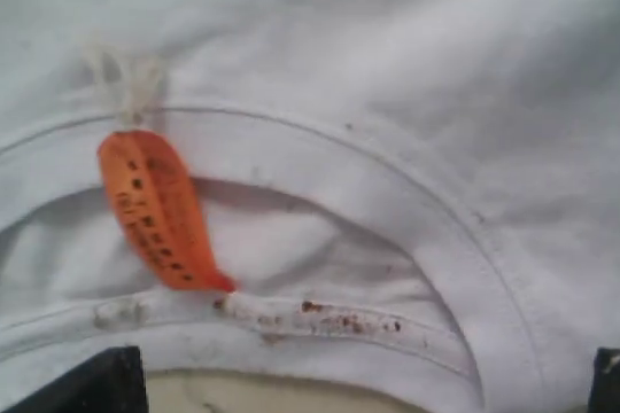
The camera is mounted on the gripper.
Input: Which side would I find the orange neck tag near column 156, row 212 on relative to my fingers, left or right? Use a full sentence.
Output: Relative to my fingers, the orange neck tag near column 156, row 212 is on my left.
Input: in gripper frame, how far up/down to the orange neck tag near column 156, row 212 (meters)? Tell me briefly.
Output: It's 0.028 meters up.
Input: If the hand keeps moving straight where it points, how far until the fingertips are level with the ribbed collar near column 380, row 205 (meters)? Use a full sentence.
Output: The remaining forward travel before the fingers are even with the ribbed collar near column 380, row 205 is 0.041 meters.
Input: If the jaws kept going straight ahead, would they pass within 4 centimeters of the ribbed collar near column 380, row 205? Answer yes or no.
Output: Yes.
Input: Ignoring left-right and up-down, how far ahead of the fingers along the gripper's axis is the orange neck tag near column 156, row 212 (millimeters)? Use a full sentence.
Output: The fingertips would draw level with the orange neck tag near column 156, row 212 after a forward move of 35 millimeters.
